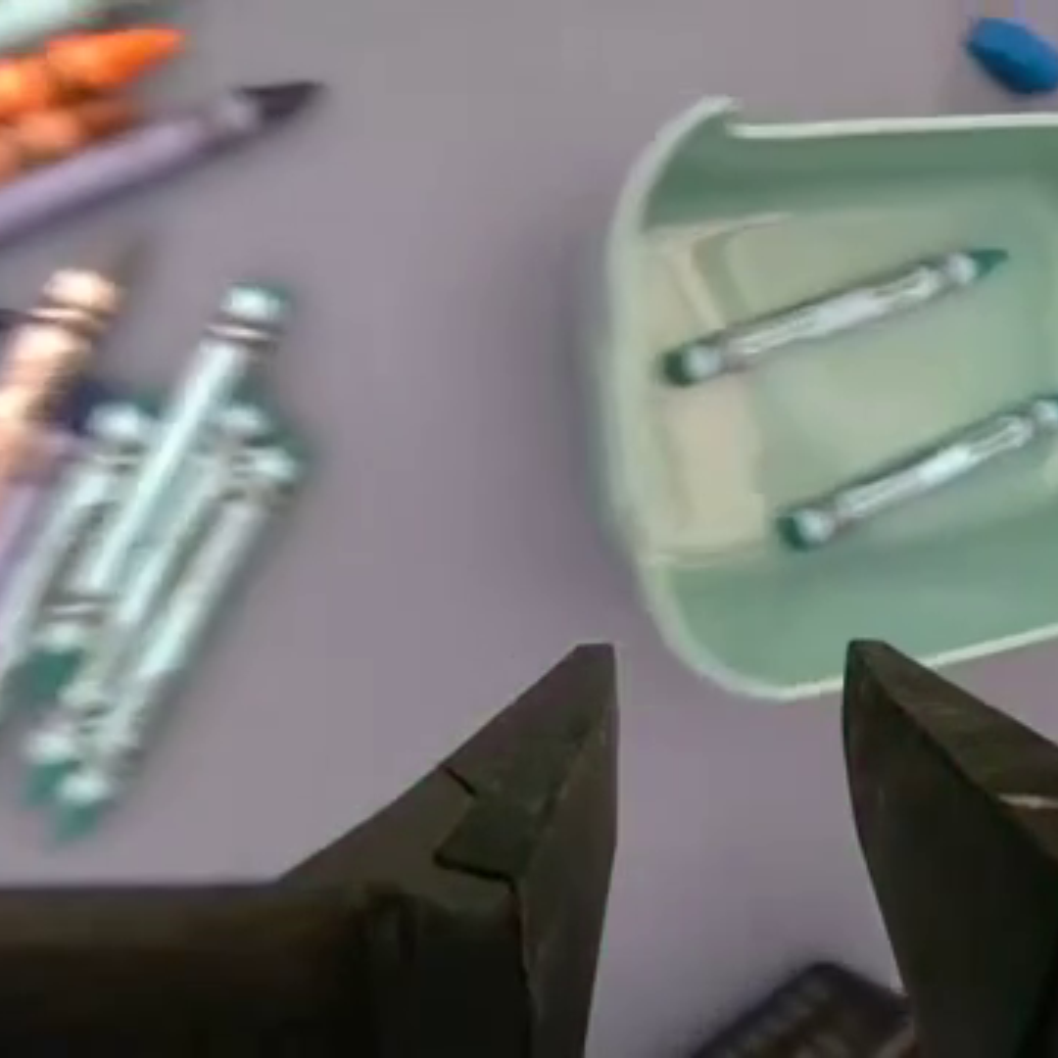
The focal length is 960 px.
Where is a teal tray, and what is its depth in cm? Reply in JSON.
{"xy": [980, 636], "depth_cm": 19.0}
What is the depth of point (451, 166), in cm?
19.5
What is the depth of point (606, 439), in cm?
21.5
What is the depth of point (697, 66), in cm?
20.9
